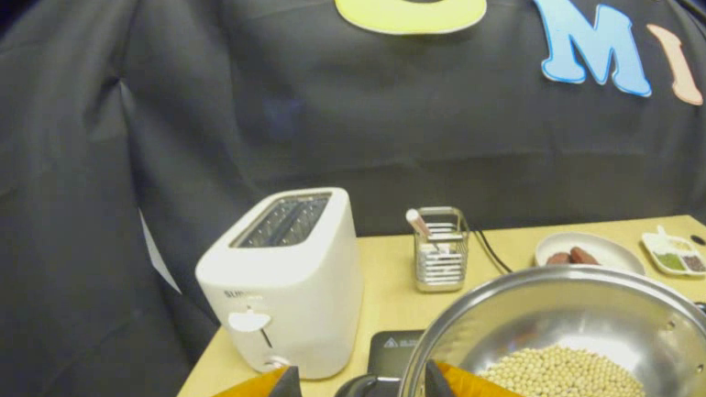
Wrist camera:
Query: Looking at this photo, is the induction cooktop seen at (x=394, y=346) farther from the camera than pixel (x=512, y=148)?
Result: no
